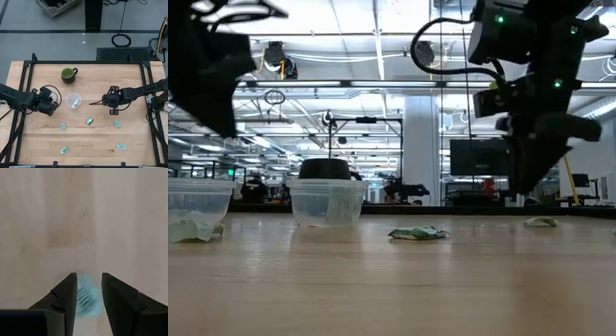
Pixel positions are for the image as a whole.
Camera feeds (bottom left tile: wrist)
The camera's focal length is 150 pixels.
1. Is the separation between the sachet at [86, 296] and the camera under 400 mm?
Yes.
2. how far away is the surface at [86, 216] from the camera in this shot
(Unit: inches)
I'd estimate 6 in.
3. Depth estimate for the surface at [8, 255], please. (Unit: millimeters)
The depth is 135 mm.
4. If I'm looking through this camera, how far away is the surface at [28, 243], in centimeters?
Maybe 14 cm.
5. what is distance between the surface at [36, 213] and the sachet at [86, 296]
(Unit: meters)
Looks like 0.10 m.
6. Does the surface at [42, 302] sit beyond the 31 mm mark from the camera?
Yes.
